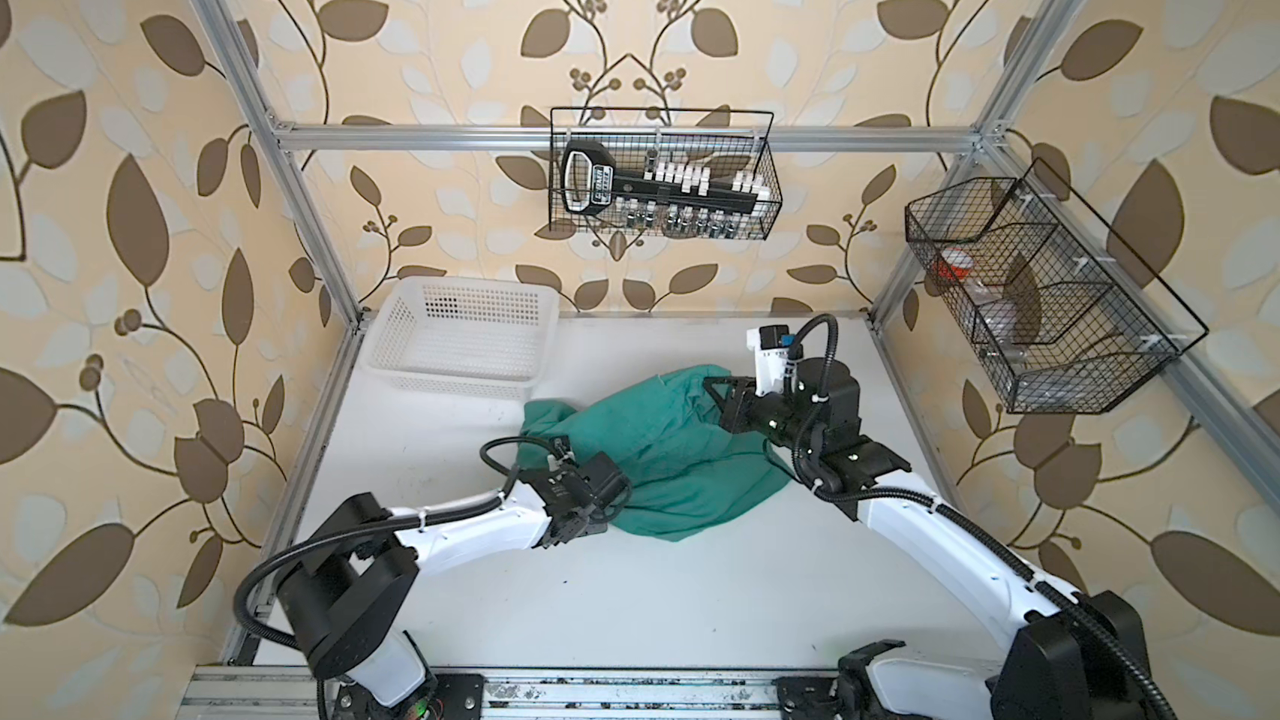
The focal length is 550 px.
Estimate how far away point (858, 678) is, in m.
0.667
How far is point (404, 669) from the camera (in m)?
0.609
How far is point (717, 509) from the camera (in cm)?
91.0
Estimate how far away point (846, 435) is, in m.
0.632
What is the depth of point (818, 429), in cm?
61.8
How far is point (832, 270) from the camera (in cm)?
117.4
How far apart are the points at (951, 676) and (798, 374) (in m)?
0.326
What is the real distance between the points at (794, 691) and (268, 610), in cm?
78.4
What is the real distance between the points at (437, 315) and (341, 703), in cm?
73.0
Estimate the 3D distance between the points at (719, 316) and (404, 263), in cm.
69.4
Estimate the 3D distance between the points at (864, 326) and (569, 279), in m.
0.656
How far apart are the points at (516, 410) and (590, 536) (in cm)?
33.0
